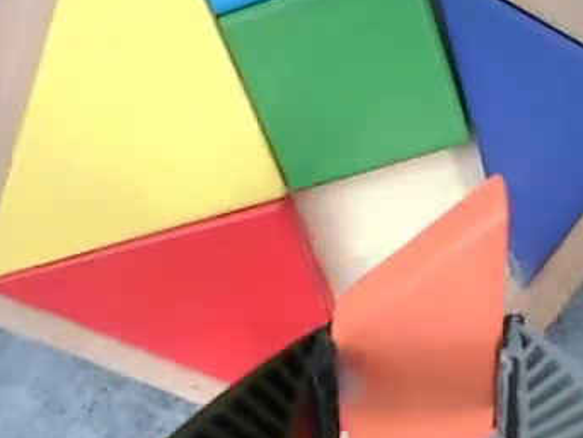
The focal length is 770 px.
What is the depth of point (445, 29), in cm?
13.2
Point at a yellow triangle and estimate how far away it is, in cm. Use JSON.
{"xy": [142, 142], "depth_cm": 14.2}
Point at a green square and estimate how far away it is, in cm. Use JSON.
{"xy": [338, 57], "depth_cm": 13.2}
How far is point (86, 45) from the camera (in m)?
0.132
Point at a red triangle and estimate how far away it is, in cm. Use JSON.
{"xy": [217, 292], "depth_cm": 15.9}
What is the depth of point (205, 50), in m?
0.132
